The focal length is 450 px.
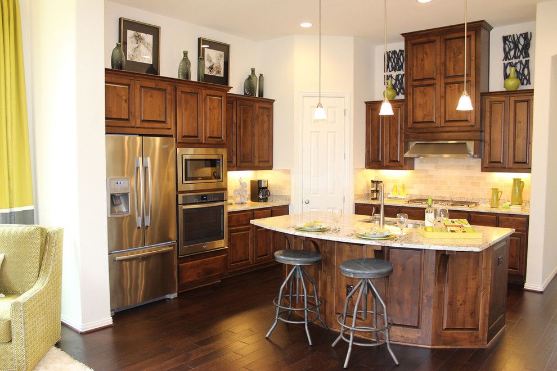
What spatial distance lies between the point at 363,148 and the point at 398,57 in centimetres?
151

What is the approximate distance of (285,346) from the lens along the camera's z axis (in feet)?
12.5

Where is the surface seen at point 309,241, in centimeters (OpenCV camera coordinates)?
(29, 54, 432)

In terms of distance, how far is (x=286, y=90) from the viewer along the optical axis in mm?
6711

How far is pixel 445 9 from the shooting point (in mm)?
5375

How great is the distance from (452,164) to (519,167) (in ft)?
3.18

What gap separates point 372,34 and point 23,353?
5638 mm

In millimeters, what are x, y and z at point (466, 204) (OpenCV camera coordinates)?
(2581, 258, 6188)

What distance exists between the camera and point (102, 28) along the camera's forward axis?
4.17 meters

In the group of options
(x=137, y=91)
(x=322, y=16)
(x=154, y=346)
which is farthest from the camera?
(x=322, y=16)

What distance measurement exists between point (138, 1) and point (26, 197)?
2.50m

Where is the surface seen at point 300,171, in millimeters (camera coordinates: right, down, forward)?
(321, -213, 6684)

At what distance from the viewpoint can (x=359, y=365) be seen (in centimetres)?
345

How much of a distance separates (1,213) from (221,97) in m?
2.75

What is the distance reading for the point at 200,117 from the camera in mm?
5434

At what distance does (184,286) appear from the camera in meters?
5.29

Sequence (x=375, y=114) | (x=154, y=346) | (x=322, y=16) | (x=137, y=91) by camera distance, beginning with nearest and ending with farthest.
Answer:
1. (x=154, y=346)
2. (x=137, y=91)
3. (x=322, y=16)
4. (x=375, y=114)

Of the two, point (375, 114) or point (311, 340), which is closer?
point (311, 340)

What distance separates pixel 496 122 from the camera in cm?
591

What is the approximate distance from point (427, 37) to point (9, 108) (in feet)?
17.0

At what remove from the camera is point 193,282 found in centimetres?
540

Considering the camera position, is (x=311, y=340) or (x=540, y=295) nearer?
(x=311, y=340)
